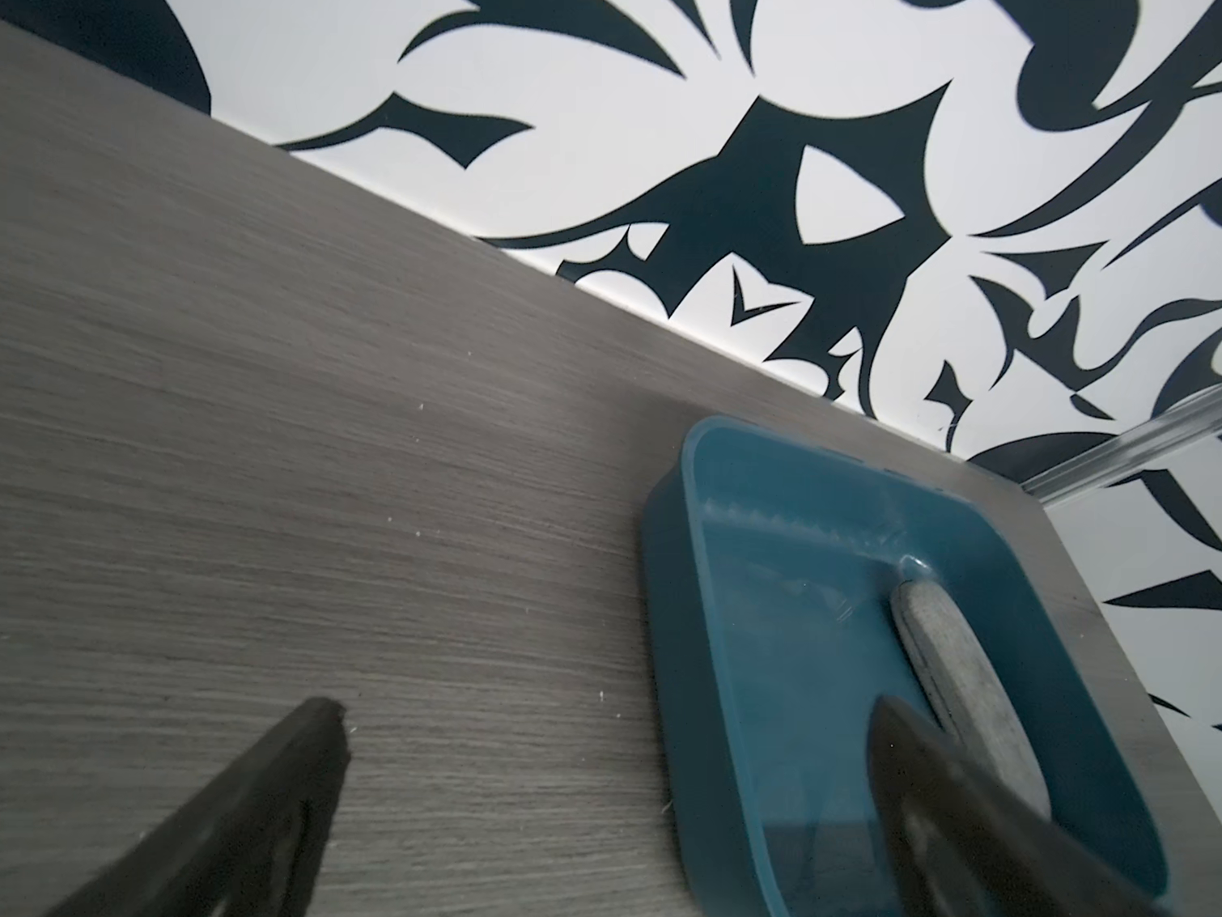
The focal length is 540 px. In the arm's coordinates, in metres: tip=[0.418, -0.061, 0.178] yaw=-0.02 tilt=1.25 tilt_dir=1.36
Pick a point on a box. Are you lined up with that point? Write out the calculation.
Box: pixel (769, 598)
Going straight down, the gripper lands at: (366, 844)
Error right in the picture ≈ 0.227 m
Error up in the picture ≈ 0.139 m
Picture right, in the arm's axes = (cos(yaw), sin(yaw)) = (cos(-0.02), sin(-0.02)) = (1.000, -0.020)
Picture up, in the arm's axes = (-sin(yaw), cos(yaw)) = (0.020, 1.000)
Move = error right × picture right + error up × picture up = 0.227 × (1.000, -0.020) + 0.139 × (0.020, 1.000) = (0.230, 0.134) m
Target = tip + move = (0.418, -0.061) + (0.230, 0.134) = (0.648, 0.073) m
Distance to move = √(0.230² + 0.134²) = 0.266 m
Lined up (within 0.02 m)? 0.266 ≥ 0.02, so no
